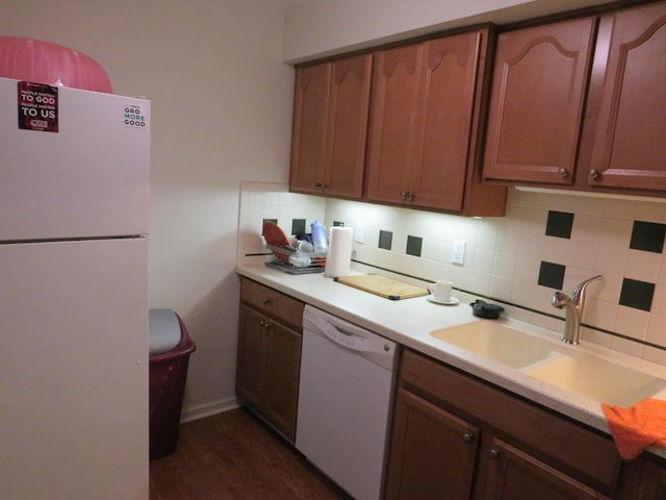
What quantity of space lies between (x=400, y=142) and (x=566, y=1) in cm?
84

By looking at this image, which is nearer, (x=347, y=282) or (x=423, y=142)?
(x=423, y=142)

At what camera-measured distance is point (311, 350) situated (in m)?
2.20

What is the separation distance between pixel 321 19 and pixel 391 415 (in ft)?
6.56

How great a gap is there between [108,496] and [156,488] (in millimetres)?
508

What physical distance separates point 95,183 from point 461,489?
5.22 feet

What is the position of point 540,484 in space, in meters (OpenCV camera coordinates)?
(0.61, 0.69, 1.37)

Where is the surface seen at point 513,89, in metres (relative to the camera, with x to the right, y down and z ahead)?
(0.68, -0.61, 1.75)

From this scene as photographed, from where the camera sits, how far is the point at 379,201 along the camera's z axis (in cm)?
231

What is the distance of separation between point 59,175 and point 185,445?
164 cm

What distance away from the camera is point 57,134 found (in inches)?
55.8

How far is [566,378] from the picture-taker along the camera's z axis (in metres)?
1.69

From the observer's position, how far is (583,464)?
1269 mm

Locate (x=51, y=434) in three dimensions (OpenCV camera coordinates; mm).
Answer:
(-931, 611, 1533)

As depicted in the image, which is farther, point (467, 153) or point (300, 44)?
point (300, 44)

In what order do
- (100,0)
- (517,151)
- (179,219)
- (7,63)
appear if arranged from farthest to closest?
(179,219)
(100,0)
(517,151)
(7,63)

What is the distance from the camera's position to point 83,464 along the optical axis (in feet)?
5.29

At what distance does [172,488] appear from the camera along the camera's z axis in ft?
7.06

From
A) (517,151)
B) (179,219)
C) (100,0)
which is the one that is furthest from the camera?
(179,219)

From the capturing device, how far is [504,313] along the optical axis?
2.08 m

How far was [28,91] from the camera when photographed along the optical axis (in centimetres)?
135

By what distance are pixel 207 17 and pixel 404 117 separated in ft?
3.98

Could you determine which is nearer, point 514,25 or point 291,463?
point 514,25
